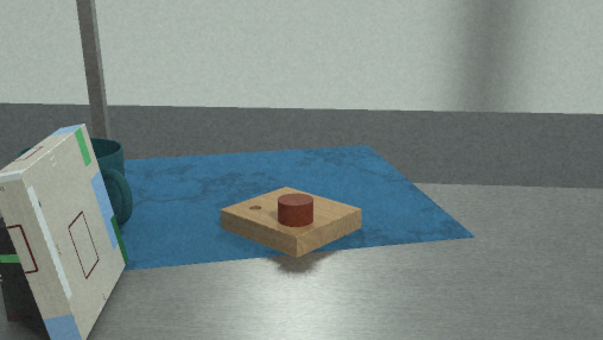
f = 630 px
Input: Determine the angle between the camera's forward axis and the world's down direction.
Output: Around 73°.
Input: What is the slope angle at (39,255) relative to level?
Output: Around 90°.
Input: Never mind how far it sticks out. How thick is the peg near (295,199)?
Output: Around 0.035 meters.
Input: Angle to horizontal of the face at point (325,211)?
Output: Around 0°.
